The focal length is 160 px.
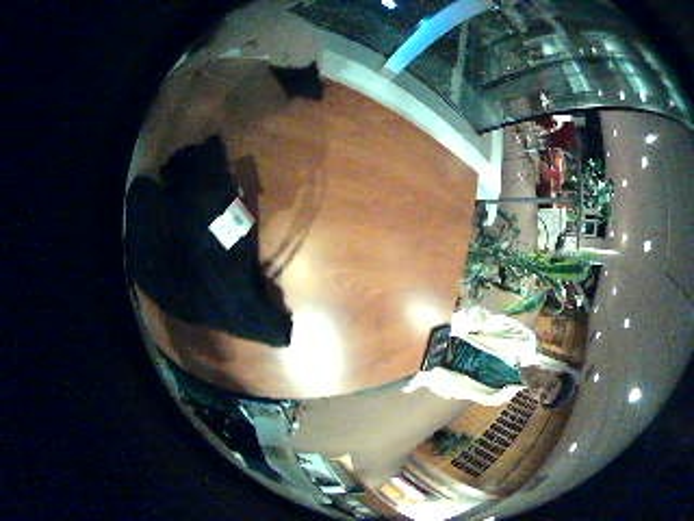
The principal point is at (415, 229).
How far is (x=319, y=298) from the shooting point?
0.736ft

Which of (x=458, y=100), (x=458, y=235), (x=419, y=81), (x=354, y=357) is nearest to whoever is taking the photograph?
(x=354, y=357)

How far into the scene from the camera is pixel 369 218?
0.888ft

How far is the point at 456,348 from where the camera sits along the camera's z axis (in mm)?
714

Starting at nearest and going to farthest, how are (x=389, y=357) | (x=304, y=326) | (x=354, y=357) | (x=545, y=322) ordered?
1. (x=304, y=326)
2. (x=354, y=357)
3. (x=389, y=357)
4. (x=545, y=322)

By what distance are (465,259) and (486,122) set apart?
0.846m

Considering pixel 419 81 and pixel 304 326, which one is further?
pixel 419 81

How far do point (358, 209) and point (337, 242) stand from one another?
0.207 ft

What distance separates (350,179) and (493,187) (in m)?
1.042

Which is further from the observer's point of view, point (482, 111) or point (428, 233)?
point (482, 111)

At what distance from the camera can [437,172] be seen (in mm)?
360

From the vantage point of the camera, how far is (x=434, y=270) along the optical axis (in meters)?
0.377

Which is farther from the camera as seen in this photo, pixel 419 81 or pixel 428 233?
pixel 419 81

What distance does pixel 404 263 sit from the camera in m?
0.321

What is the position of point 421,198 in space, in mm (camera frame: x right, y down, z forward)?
(12, -64, 338)

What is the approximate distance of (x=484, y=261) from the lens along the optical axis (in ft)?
2.291

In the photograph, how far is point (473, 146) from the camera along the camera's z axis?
0.874m

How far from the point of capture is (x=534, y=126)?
2.803m

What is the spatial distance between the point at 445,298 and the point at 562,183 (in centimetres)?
476.3

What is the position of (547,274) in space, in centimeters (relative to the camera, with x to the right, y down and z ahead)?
(43.3, 14.9, 43.3)

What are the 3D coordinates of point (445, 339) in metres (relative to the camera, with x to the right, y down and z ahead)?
(0.085, 0.319, 0.410)

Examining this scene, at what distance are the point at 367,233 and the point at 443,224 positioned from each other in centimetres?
18.6

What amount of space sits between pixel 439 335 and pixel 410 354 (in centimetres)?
9.2
